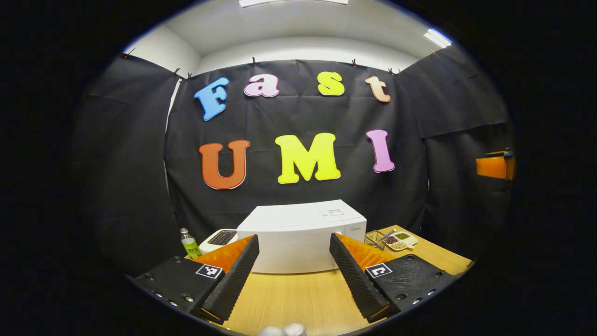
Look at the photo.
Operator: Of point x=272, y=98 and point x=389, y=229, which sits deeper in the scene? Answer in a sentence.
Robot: Point x=272, y=98 is further away.
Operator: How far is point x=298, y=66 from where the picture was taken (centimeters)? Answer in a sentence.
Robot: The depth is 79.3 centimetres.
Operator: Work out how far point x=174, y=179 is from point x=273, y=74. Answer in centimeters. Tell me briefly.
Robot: Close to 95.4 centimetres.
